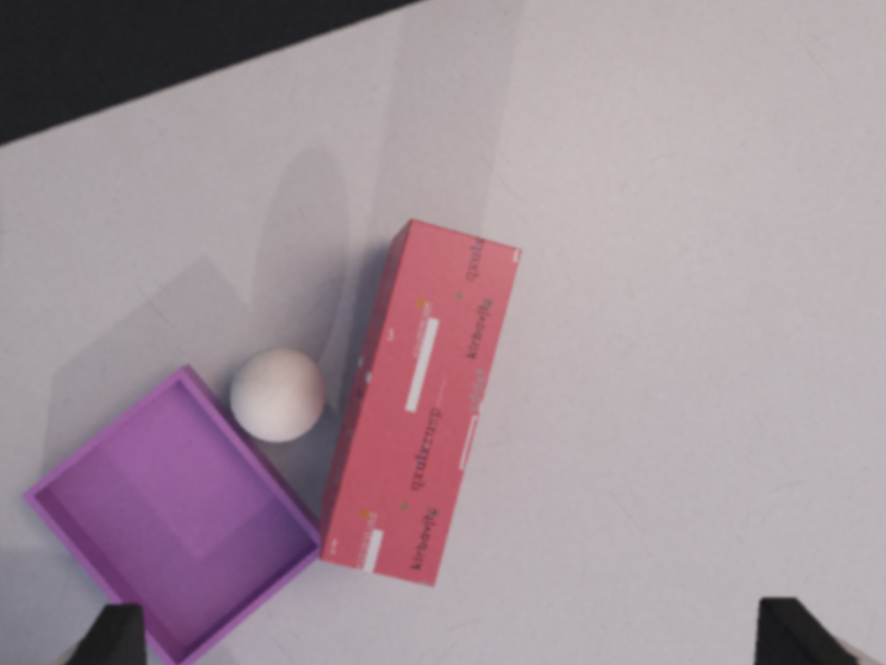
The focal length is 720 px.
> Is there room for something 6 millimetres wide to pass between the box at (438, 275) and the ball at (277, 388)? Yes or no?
yes
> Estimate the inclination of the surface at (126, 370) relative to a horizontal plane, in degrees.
0°
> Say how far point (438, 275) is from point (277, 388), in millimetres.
91 millimetres
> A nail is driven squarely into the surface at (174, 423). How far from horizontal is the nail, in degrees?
90°
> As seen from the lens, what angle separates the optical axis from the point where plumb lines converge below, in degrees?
9°
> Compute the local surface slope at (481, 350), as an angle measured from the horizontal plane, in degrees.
0°
